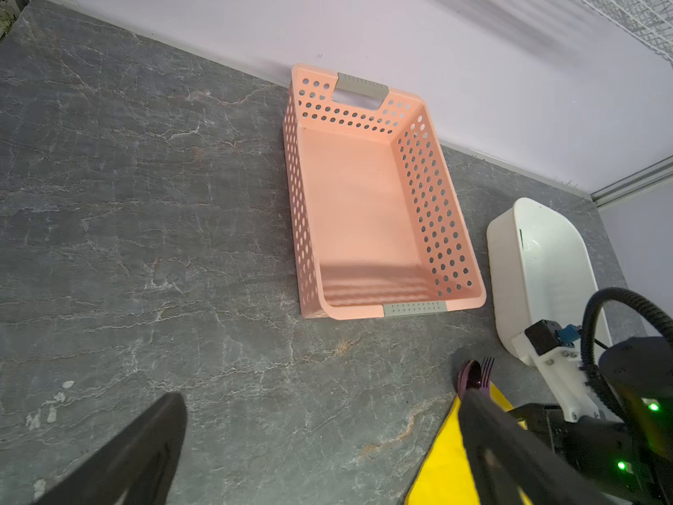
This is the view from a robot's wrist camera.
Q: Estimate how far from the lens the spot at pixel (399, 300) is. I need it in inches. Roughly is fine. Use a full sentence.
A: The spot at pixel (399, 300) lies at roughly 15 inches from the camera.
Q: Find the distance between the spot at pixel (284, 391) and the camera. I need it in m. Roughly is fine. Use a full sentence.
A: The estimated depth of the spot at pixel (284, 391) from the camera is 0.29 metres.
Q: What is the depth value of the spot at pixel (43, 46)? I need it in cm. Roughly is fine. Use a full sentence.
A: Along the camera's viewing axis, the spot at pixel (43, 46) is 30 centimetres out.
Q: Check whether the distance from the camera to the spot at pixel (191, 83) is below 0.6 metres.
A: yes
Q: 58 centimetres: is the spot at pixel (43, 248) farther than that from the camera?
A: no
